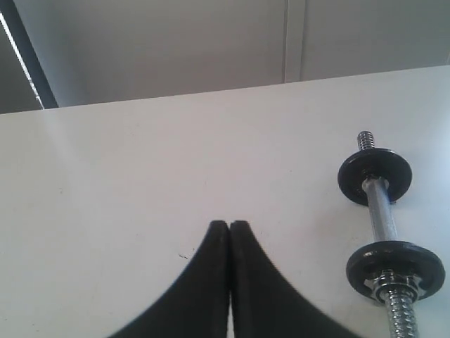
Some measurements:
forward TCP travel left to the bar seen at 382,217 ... 0.24 metres
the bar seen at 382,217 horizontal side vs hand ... Right
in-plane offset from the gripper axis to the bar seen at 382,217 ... Right: 0.18 metres; down: 0.13 metres
